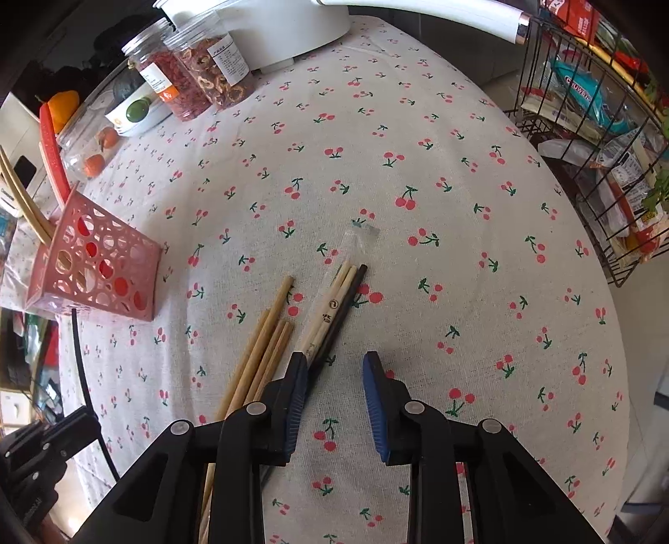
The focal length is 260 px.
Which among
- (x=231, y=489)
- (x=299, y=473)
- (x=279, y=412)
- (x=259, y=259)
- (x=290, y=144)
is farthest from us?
(x=290, y=144)

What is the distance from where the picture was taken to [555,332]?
0.346 ft

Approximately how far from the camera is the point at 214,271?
0.523 ft

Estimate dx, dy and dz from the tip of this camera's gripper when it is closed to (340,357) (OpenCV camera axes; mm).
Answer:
(1, -4, 1)

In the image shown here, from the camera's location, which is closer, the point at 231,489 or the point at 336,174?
the point at 231,489

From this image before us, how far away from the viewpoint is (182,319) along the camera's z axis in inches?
6.15

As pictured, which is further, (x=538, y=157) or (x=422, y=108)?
(x=422, y=108)

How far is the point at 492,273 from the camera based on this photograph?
0.405 ft

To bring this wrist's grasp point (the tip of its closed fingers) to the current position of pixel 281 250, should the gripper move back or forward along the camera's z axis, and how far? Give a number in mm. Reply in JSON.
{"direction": "forward", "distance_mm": 24}

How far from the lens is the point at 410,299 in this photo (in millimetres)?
131

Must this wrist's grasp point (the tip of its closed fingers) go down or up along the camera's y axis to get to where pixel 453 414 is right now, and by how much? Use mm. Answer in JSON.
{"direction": "down", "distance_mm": 24}

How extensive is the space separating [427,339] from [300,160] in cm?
14.7

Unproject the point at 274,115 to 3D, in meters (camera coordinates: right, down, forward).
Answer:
(-0.057, -0.165, 0.190)

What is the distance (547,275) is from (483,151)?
0.321 feet

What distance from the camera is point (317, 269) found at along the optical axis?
0.145 m

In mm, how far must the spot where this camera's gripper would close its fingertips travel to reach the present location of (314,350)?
15

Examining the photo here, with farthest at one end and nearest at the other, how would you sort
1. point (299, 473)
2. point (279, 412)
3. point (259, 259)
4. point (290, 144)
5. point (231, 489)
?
point (290, 144), point (259, 259), point (299, 473), point (279, 412), point (231, 489)

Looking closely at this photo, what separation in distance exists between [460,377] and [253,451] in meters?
0.101

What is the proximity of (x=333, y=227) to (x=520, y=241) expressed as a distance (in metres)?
0.115

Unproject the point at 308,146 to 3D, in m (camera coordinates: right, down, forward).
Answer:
(-0.022, -0.113, 0.172)

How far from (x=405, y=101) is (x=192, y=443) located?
25.8 centimetres

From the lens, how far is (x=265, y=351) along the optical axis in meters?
0.137

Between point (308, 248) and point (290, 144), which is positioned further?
point (290, 144)

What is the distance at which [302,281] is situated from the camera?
0.145 m

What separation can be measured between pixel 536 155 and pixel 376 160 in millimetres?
131

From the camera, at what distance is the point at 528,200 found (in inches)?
5.00

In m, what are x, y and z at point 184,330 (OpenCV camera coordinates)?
(-0.105, 0.025, 0.154)
